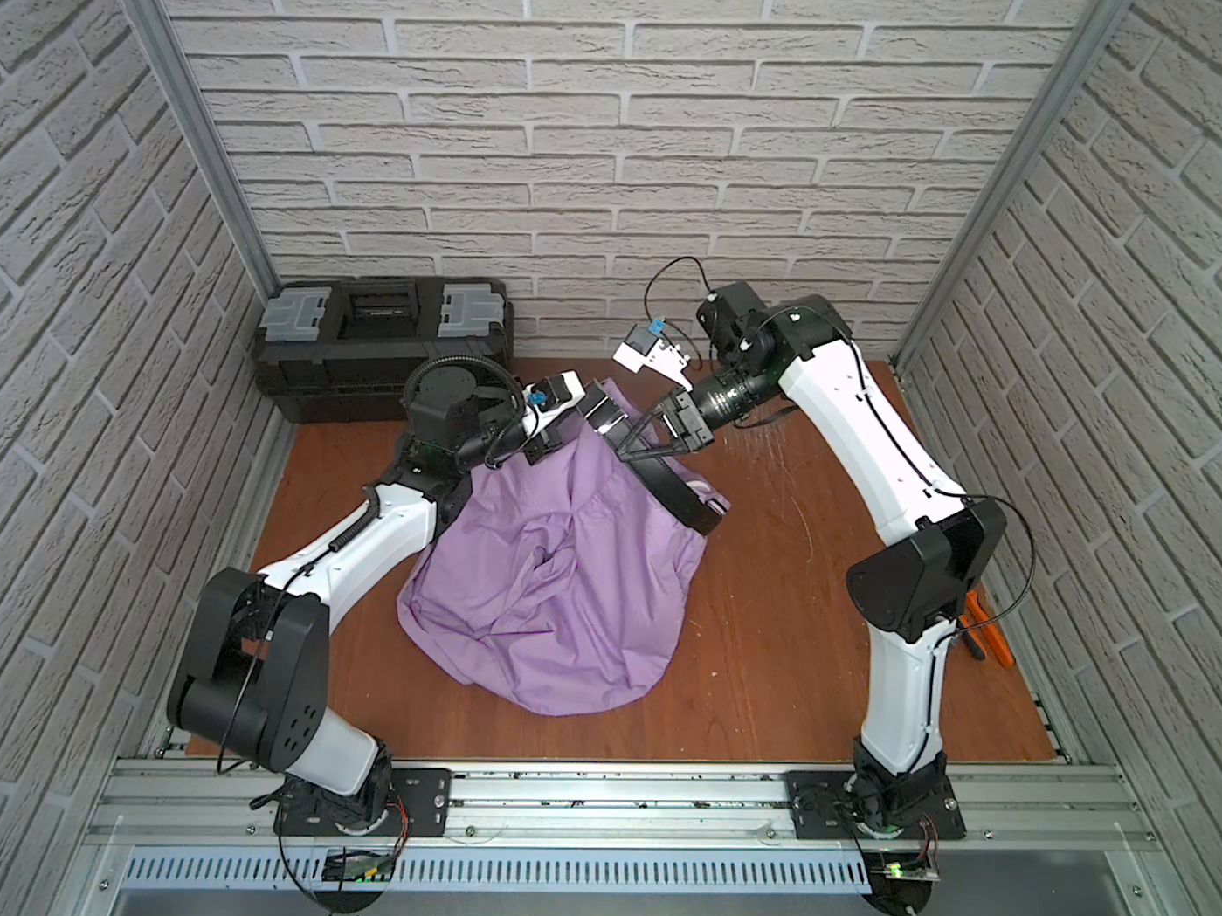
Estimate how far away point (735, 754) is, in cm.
80.0
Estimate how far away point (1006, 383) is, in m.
0.984
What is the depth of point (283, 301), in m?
1.063
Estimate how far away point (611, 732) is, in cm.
81.5
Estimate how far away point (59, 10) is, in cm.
67.3
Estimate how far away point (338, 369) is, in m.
1.013
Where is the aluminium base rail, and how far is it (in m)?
(499, 829), 0.741 m
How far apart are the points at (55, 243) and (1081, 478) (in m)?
1.255
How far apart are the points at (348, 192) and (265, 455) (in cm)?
48.6
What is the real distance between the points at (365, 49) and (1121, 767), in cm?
133.2
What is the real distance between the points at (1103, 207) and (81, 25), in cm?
123.9
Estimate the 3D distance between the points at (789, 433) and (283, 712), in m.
0.918
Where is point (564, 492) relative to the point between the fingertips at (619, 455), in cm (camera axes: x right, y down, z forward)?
-6.3, 5.7, 13.6
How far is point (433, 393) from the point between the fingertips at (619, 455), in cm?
21.6
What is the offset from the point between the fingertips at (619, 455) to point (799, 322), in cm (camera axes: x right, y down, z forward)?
15.8, -13.0, -12.2
